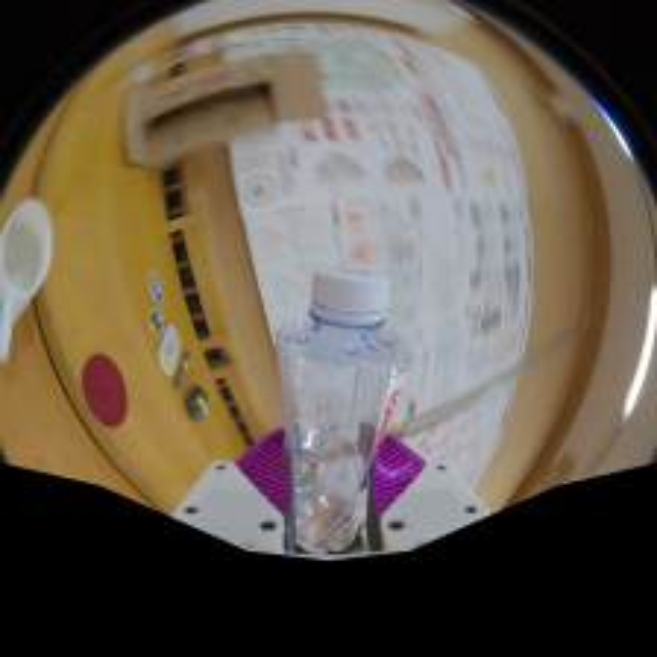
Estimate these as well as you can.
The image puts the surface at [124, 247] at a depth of 304 mm.
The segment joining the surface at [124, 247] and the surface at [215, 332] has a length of 386 mm.
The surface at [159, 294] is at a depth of 436 mm.
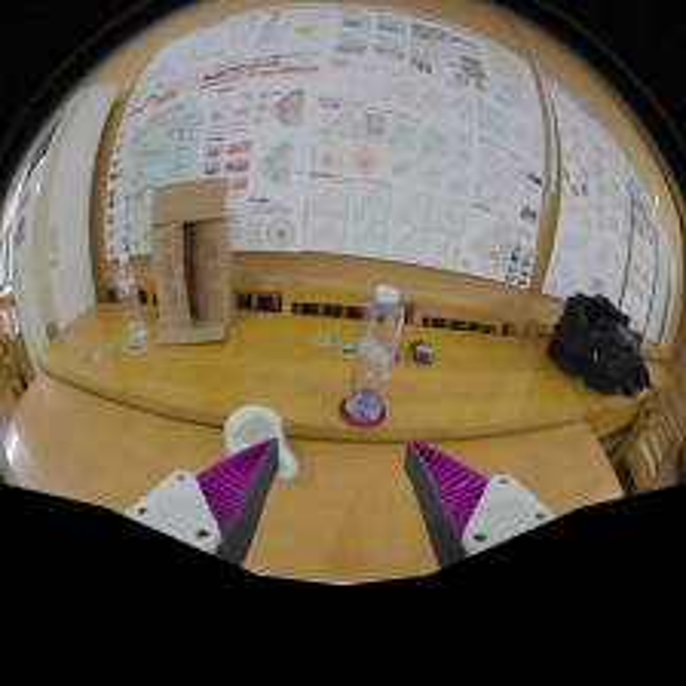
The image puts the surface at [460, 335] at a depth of 841 mm.
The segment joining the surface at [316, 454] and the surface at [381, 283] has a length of 581 mm.
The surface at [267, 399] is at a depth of 483 mm.
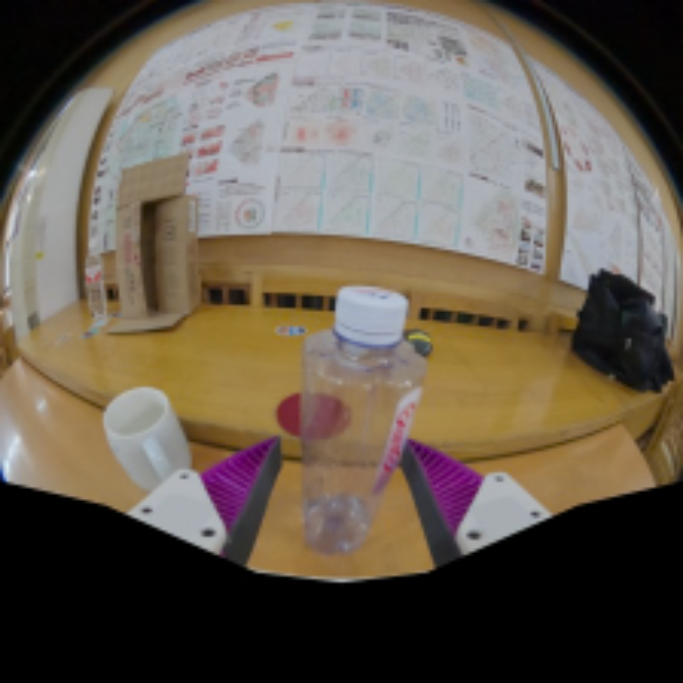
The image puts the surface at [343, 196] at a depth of 607 mm.
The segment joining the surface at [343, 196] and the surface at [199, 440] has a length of 614 mm.
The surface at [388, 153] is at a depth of 556 mm.
